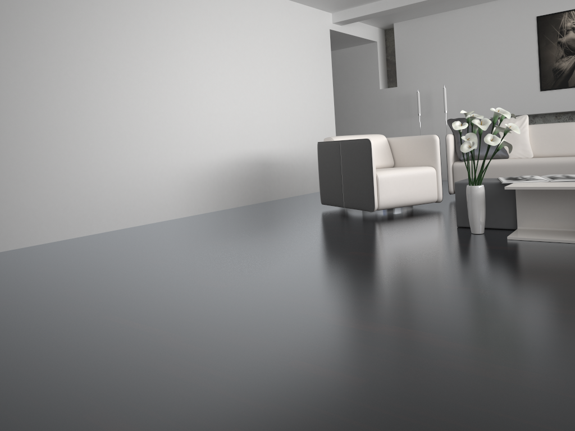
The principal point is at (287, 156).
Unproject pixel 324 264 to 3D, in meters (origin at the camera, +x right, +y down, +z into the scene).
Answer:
(0.20, 0.57, 2.62)

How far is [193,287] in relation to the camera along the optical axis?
232 centimetres

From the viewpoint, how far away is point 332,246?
3046 millimetres

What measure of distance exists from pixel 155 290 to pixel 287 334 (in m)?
0.88

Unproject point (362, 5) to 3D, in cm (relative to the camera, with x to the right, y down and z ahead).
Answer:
(103, -206, 676)

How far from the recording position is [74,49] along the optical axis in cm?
405

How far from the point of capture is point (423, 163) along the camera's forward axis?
452cm

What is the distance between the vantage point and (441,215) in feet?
13.1

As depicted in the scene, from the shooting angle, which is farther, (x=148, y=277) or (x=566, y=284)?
(x=148, y=277)

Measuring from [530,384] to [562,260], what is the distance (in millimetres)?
1366

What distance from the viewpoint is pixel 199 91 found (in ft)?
16.7

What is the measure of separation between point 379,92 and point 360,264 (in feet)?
19.4

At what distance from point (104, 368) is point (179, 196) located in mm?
3398

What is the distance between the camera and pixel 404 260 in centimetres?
258

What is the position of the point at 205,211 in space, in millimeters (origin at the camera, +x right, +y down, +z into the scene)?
(-846, 567, 5087)

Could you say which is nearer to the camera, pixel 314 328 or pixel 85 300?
pixel 314 328

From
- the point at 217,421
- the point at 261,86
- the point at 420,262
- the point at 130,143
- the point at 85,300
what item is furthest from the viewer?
the point at 261,86

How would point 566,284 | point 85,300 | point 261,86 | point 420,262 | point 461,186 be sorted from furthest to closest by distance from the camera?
point 261,86, point 461,186, point 420,262, point 85,300, point 566,284

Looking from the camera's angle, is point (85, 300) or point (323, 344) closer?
point (323, 344)

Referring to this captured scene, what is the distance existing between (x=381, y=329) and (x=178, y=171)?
3.50m

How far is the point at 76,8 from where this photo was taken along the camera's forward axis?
4081 millimetres

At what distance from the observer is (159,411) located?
1218 millimetres

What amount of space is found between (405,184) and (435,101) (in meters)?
3.74
